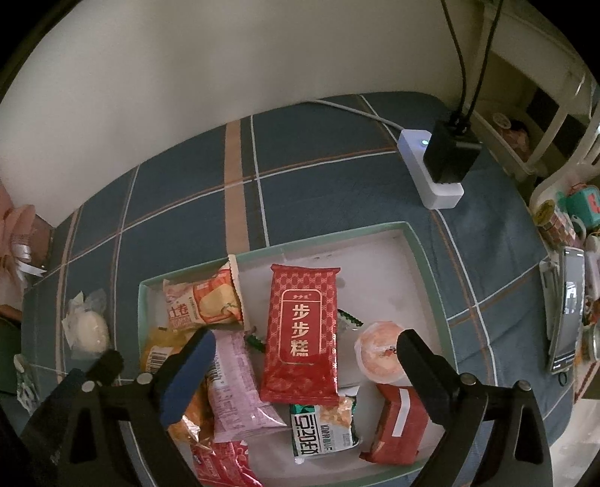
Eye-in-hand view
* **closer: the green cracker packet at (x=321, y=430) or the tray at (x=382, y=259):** green cracker packet
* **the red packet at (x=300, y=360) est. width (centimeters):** 5
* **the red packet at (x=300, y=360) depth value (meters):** 0.16
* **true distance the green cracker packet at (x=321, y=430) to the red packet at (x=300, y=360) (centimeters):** 6
